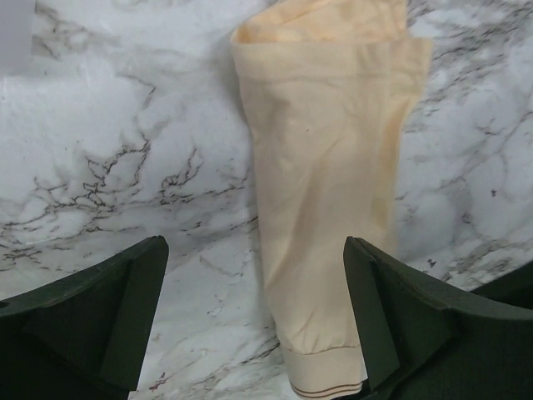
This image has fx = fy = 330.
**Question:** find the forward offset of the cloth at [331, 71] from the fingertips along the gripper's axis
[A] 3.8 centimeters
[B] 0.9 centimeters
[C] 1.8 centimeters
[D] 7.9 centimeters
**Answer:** D

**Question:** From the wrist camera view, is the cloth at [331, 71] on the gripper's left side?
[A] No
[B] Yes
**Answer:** A

